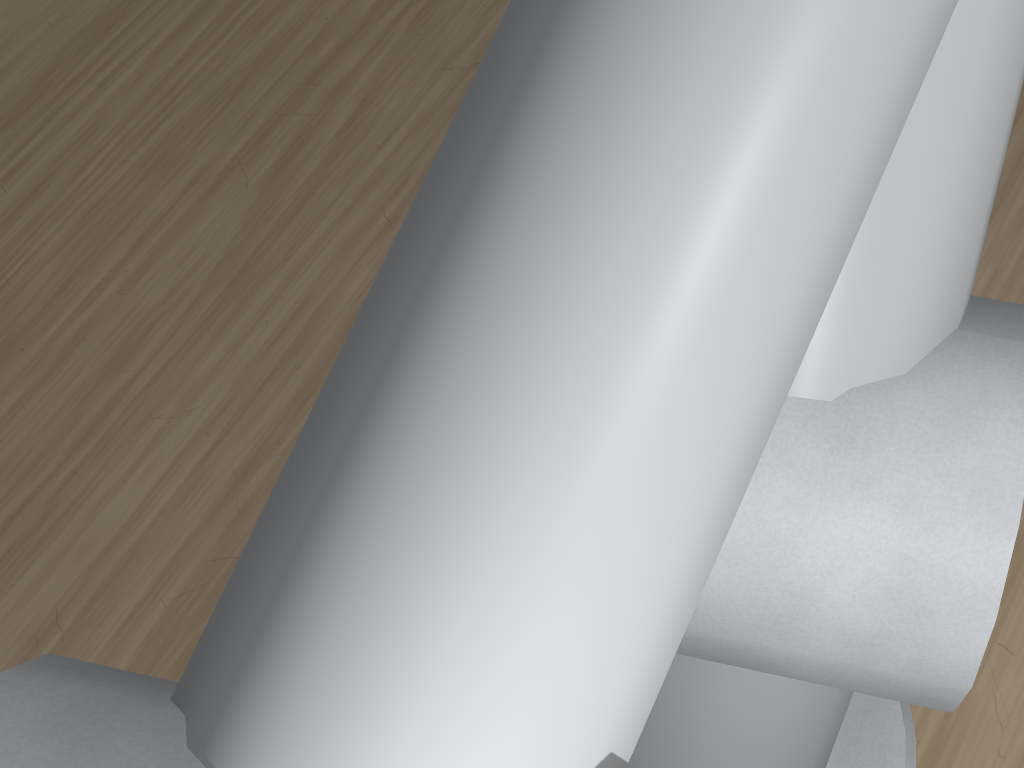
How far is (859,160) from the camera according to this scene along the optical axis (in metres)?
0.306

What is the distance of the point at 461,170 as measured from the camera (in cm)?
30.1

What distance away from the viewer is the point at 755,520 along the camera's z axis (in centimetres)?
38.5

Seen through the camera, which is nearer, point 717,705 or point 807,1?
point 807,1

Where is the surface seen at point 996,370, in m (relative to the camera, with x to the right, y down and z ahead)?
(0.105, -0.003, 0.388)

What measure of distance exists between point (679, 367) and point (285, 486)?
0.069m

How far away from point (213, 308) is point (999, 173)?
360 millimetres

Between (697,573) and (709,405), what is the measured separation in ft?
0.098

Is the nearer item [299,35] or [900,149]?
[900,149]

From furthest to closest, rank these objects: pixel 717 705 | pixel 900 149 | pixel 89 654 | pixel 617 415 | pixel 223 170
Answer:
pixel 223 170, pixel 89 654, pixel 717 705, pixel 900 149, pixel 617 415

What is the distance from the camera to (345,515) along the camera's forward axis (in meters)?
0.283

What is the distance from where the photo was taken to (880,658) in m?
0.395

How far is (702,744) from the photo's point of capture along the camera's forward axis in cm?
47.1

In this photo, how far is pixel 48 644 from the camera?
0.591 m

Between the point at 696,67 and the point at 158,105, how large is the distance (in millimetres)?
490

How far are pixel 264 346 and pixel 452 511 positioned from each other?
0.401 meters

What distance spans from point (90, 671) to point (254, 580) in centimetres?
3.8

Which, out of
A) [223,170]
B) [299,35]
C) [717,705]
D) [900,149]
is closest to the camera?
[900,149]

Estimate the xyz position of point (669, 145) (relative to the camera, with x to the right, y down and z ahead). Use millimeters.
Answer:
(25, -38, 288)

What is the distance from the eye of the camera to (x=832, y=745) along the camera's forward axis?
515 millimetres

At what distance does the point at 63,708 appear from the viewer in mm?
285

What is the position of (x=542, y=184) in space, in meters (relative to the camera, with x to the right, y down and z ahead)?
(0.005, -0.032, 0.289)

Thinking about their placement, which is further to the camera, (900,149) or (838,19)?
(900,149)
